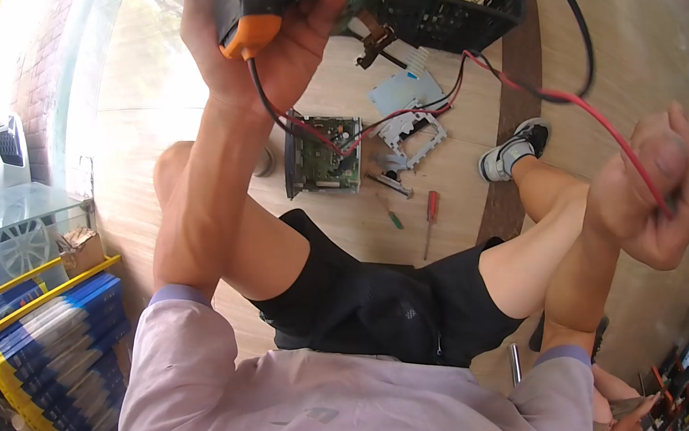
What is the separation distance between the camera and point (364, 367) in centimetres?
36.8

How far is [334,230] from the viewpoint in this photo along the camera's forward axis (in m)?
0.77

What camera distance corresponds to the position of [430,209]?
720 millimetres

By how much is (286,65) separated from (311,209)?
0.60 meters

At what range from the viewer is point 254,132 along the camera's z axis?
20.3 centimetres

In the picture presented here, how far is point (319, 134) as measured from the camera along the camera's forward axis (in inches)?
26.54

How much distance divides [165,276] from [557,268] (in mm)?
433

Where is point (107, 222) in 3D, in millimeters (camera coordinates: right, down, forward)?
(-986, 42, 859)

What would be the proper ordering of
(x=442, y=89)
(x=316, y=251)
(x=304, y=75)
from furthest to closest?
1. (x=442, y=89)
2. (x=316, y=251)
3. (x=304, y=75)

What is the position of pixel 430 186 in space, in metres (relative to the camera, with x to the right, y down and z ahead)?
(0.228, -0.076, 0.714)

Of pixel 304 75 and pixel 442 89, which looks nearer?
pixel 304 75

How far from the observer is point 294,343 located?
1.436 ft

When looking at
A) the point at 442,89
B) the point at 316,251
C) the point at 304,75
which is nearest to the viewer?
the point at 304,75

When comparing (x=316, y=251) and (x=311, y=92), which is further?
(x=311, y=92)

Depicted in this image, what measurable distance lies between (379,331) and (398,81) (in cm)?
57.4

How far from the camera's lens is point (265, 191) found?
741 mm

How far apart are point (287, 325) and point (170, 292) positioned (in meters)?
0.23

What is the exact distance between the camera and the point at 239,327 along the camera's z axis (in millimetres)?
862

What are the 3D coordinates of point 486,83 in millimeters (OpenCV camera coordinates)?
(392, -350, 628)

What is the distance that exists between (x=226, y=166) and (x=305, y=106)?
22.03 inches

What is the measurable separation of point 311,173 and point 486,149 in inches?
18.66

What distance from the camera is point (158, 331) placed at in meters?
0.20
